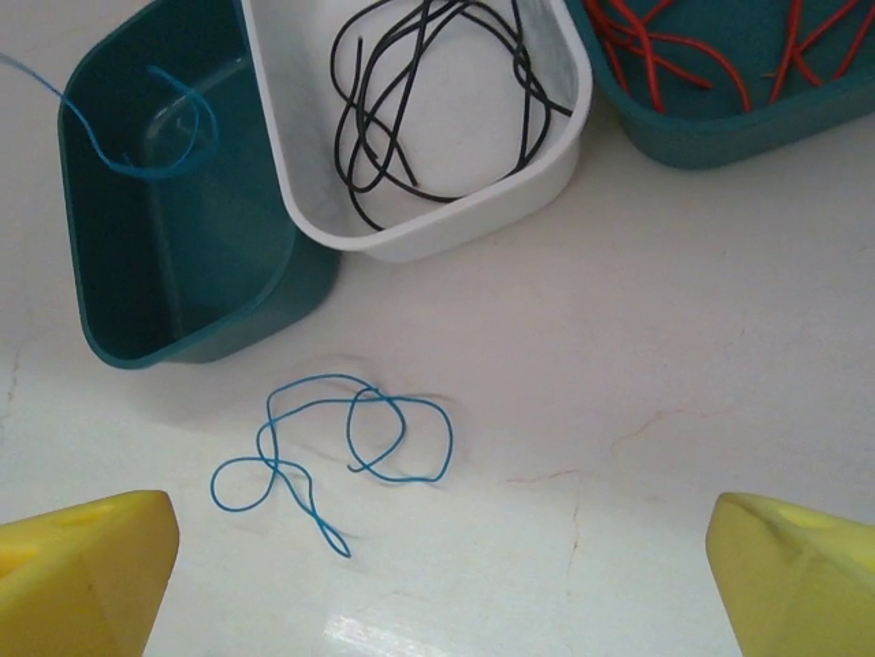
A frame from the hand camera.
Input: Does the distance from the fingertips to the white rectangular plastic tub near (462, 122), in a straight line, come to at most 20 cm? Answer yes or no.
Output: no
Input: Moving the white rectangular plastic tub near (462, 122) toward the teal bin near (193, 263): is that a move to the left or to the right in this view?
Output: left
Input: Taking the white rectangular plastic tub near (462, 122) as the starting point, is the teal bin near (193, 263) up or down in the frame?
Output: down
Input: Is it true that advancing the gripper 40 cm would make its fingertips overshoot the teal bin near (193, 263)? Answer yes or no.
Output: yes
